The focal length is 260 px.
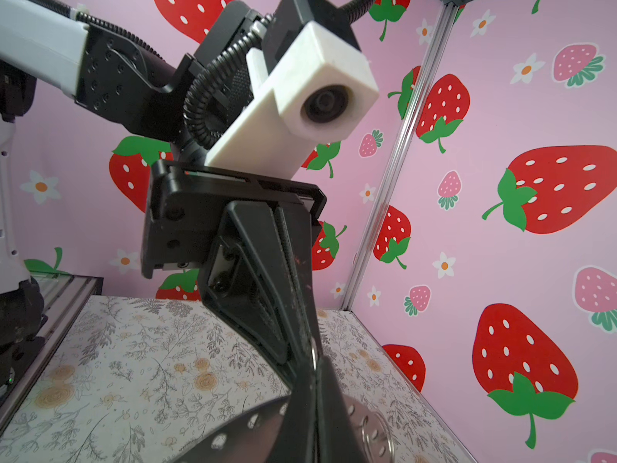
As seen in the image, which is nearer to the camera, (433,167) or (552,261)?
(552,261)

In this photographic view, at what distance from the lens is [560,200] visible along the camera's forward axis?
47.1 cm

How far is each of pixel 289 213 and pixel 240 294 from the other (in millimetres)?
51

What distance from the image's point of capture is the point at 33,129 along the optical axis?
530 millimetres

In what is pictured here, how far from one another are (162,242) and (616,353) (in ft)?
2.03

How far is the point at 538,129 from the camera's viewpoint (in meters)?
0.52

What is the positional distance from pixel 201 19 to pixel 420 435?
941 mm

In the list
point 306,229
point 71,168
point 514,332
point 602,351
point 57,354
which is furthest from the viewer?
point 71,168

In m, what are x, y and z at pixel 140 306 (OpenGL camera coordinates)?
(-0.384, -0.160, -0.610)

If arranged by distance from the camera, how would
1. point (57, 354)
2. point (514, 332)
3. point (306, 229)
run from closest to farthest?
point (306, 229), point (57, 354), point (514, 332)

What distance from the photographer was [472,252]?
1.964 ft

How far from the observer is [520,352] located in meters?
0.49

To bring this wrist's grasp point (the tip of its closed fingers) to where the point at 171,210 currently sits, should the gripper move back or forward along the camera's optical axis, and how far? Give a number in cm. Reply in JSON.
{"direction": "forward", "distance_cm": 2.1}

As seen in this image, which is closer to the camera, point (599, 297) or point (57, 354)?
point (599, 297)

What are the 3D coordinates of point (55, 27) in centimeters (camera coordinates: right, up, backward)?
(-19.3, 14.6, -20.0)

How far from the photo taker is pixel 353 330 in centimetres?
79.1

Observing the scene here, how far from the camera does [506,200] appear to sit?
0.55 m

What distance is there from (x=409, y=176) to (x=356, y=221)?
21.5cm

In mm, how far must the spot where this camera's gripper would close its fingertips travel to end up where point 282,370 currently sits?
25

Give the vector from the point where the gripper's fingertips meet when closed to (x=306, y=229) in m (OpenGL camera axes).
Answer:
(-0.003, 0.049, -0.043)

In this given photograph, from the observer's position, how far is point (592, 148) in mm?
443

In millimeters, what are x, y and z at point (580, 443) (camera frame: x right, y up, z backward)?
(426, -311, -399)

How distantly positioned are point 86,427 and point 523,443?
697mm

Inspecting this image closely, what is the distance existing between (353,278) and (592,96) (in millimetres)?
708

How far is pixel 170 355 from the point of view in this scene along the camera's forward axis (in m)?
0.51

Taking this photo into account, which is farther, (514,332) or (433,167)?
(433,167)

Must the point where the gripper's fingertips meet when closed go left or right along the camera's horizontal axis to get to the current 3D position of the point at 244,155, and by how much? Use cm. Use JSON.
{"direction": "left", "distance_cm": 3.5}
